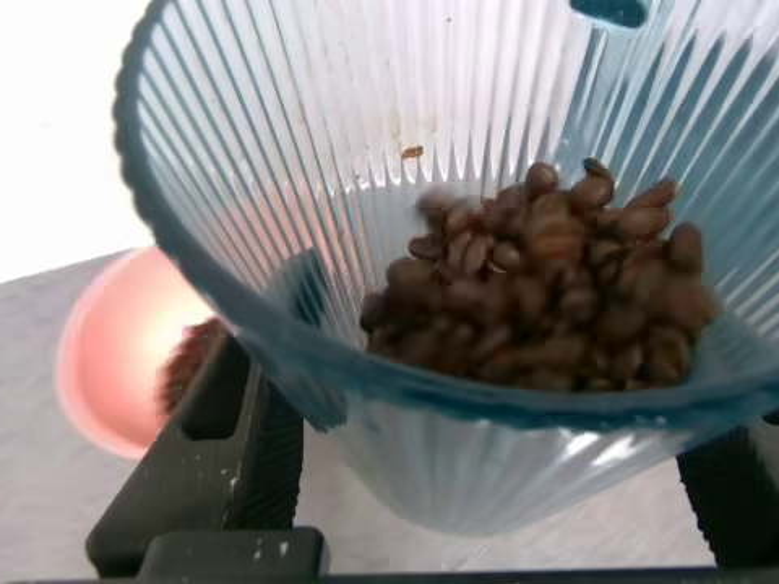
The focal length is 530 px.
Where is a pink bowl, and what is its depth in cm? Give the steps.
Location: (109, 347)
Edge pixels: (69, 319), (164, 364)
Span in pixels = sqrt((164 - 69)^2 + (364 - 319)^2) = 105 px
True span ≈ 6.3 cm
Distance = focal length * true span / span in pixels = 530 * 6.3 / 105 = 31.8 cm
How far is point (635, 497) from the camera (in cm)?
31.4
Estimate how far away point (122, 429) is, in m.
0.290
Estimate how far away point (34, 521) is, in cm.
32.5
